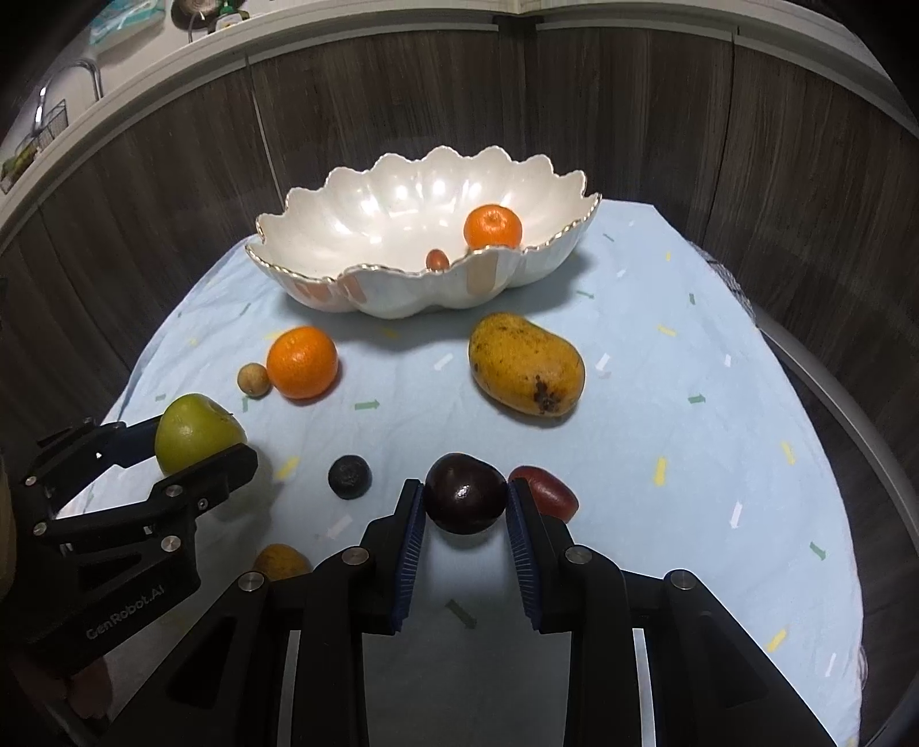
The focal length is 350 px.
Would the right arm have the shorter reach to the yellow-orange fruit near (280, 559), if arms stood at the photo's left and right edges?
No.
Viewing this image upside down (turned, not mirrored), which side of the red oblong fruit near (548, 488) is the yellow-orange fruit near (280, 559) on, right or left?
Right.
